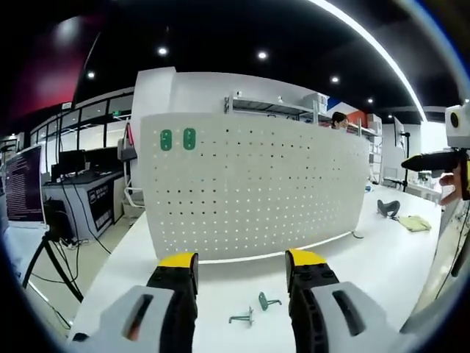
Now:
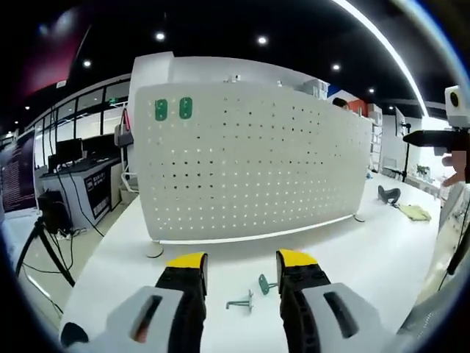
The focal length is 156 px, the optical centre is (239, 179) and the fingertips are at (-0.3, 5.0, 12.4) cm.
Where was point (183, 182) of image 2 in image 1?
[188, 209]
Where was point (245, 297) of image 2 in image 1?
[246, 312]
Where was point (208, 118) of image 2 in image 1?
[211, 148]
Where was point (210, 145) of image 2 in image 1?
[213, 174]
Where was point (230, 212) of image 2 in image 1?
[233, 236]
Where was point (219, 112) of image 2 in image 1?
[221, 143]
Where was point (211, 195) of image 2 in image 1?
[215, 221]
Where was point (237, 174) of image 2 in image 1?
[239, 201]
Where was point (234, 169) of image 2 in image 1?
[236, 196]
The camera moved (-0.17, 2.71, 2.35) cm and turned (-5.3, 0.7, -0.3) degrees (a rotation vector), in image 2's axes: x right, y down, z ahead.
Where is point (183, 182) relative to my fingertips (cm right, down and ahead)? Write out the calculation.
Same point in image 1: (188, 209)
Lens distortion: too large to triangulate
Depth by eye ≈ 30.9 cm
Right of the camera ≈ -11.6 cm
Down from the camera ≈ 0.6 cm
Offset = (right, down, depth) - fingertips = (-11.6, 0.6, 30.9) - (-0.3, 5.0, 12.4) = (-11.3, -4.4, 18.5) cm
Would the fingertips close on that exact spot? no
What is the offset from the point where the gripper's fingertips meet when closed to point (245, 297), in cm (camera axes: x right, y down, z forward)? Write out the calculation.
Same point in image 1: (246, 312)
Lens distortion: too large to triangulate
Depth by eye ≈ 21.7 cm
Right of the camera ≈ 1.1 cm
Down from the camera ≈ 20.6 cm
Offset = (right, down, depth) - fingertips = (1.1, 20.6, 21.7) - (-0.3, 5.0, 12.4) = (1.4, 15.6, 9.3) cm
Would the fingertips close on that exact spot? no
